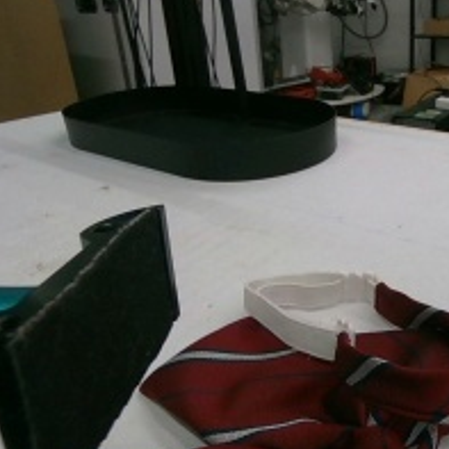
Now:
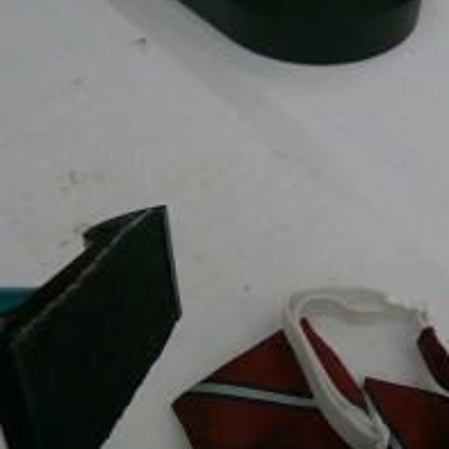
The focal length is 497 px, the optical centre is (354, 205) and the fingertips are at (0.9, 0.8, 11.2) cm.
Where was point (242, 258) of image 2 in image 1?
[205, 288]
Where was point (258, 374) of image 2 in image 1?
[227, 344]
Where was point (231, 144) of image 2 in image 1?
[187, 228]
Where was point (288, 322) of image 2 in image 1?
[252, 300]
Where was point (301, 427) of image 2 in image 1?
[273, 366]
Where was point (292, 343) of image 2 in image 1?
[257, 314]
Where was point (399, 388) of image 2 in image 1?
[364, 334]
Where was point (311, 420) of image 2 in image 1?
[281, 361]
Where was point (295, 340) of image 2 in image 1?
[259, 309]
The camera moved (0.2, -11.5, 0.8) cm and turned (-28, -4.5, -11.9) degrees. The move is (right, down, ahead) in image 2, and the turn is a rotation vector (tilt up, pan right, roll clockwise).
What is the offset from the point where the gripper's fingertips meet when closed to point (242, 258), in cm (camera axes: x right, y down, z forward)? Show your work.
Same point in image 1: (205, 288)
Lens distortion: small
Corrected for the turn = (205, 288) rotated by (28, 4.5, 11.9) degrees = (252, 10)
Parallax in y = 10 - 258 = -248 px
Pixels from centre = 10 - 205 = -195 px
Depth = (focal length * move down - pixels from centre * move ahead) / parallax = (497 * (-11.5) - (-195) * 0.8) / (-248) = (-5715.5 - (-156)) / (-248) = -5559.5 / (-248) = 22.4 cm
Right of the camera = (x - centre x) * depth / focal length = (242 - 354) * 22.4 / 497 = -5.0 cm
Down from the camera = (y - centre y) * depth / focal length = (258 - 205) * 22.4 / 497 = 2.4 cm
Offset = (right, down, depth) - fingertips = (-5.0, 2.4, 22.4) - (0.9, 0.8, 11.2) = (-5.9, 1.6, 11.2) cm
If I closed now, would that point be between the fingertips? no
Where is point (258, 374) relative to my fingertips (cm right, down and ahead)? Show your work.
Same point in image 1: (227, 344)
Lens distortion: small
Corrected for the turn = (227, 344) rotated by (28, 4.5, 11.9) degrees = (269, 72)
Parallax in y = 72 - 374 = -302 px
Pixels from centre = 72 - 205 = -133 px
Depth = (focal length * move down - pixels from centre * move ahead) / parallax = (497 * (-11.5) - (-133) * 0.8) / (-302) = (-5715.5 - (-106.4)) / (-302) = -5609.1 / (-302) = 18.6 cm
Right of the camera = (x - centre x) * depth / focal length = (258 - 354) * 18.6 / 497 = -3.6 cm
Down from the camera = (y - centre y) * depth / focal length = (374 - 205) * 18.6 / 497 = 6.3 cm
Offset = (right, down, depth) - fingertips = (-3.6, 6.3, 18.6) - (0.9, 0.8, 11.2) = (-4.5, 5.5, 7.4) cm
If I closed now, would that point be between the fingertips? no
